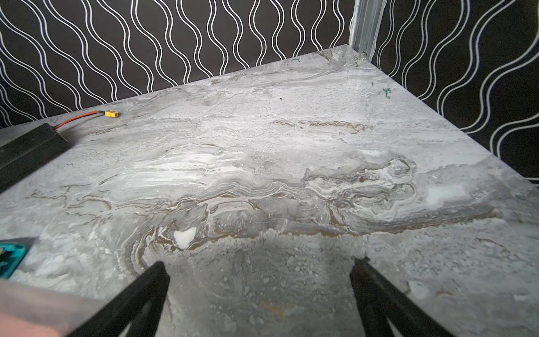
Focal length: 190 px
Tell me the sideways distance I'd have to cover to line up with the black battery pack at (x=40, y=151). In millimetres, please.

Left by 318 millimetres

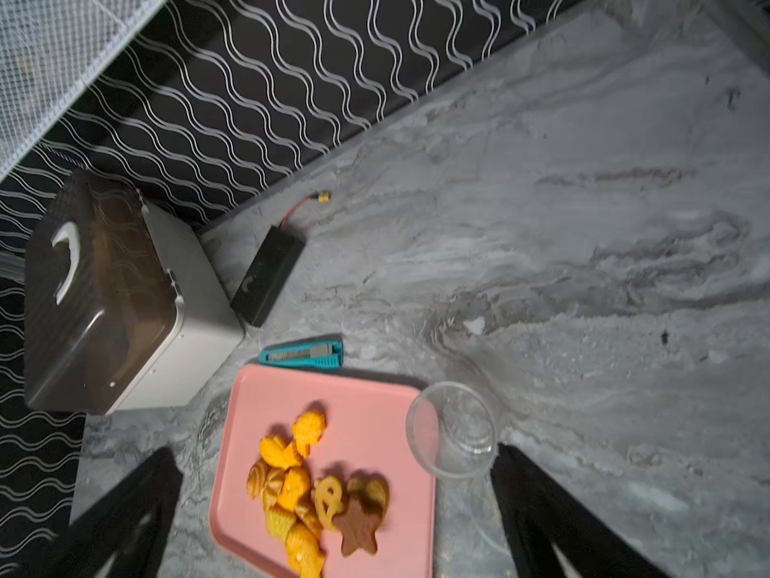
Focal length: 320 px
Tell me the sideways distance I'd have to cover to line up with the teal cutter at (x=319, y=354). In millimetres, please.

Left by 29 millimetres

